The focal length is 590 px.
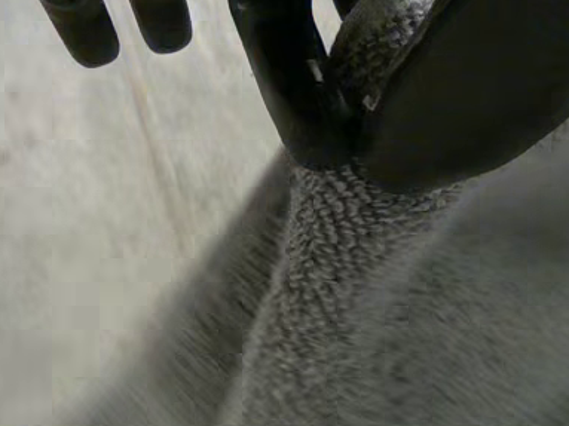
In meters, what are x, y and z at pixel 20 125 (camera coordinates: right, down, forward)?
(-0.296, -0.099, 0.683)

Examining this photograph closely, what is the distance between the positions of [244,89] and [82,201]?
0.262m

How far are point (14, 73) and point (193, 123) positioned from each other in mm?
210

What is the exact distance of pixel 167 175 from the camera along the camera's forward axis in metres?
0.709

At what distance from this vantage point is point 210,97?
2.535 feet

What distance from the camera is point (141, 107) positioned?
735 millimetres

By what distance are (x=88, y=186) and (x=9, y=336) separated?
0.588 feet

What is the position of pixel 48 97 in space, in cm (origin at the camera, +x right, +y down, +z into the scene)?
(-27.4, -13.5, 70.5)

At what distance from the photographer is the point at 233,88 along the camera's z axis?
0.790m

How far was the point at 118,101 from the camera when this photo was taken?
2.395 feet

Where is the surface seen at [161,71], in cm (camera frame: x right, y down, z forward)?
(-15.7, -18.1, 76.6)

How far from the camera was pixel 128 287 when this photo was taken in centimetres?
64.4

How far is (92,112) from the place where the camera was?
0.715 m

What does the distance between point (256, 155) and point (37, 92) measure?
264 mm

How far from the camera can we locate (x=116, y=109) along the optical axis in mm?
726

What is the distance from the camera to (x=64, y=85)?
71.8 cm

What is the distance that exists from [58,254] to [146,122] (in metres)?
0.193
